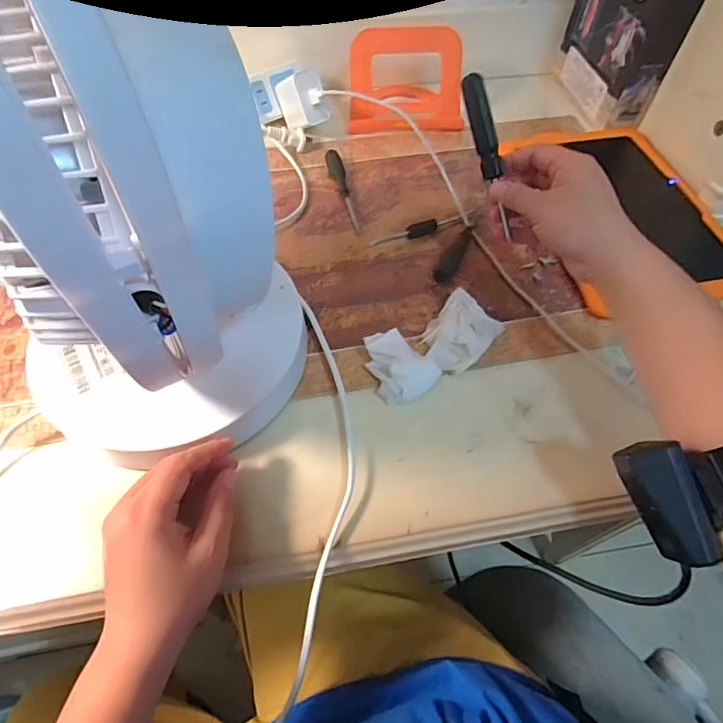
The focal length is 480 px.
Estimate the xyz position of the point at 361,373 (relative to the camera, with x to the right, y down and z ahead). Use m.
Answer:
(0.000, 0.010, 0.401)

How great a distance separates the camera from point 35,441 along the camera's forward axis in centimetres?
36.7

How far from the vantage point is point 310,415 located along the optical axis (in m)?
0.381

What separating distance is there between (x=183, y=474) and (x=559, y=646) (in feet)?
1.450

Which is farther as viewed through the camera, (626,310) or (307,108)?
(307,108)

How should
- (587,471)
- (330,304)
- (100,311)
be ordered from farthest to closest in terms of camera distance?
1. (330,304)
2. (587,471)
3. (100,311)

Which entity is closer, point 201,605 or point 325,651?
point 201,605

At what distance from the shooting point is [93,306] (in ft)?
0.657

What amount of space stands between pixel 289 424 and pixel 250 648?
0.293 meters

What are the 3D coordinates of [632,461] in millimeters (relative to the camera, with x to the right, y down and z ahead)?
(159, 59, 281)

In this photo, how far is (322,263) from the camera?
1.547 ft

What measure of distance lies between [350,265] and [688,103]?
0.413m

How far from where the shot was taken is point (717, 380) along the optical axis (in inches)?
10.94

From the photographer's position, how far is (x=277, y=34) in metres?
0.571

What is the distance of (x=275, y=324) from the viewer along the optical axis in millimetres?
384

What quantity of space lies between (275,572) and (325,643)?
0.494 ft

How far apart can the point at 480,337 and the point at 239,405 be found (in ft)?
0.671

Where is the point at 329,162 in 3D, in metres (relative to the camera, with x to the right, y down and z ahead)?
(-0.036, -0.224, 0.538)

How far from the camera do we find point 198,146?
0.199m

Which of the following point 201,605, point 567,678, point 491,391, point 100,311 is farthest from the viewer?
point 567,678

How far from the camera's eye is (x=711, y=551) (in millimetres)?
266

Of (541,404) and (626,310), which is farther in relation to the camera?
(541,404)

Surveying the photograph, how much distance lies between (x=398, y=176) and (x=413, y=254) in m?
0.123
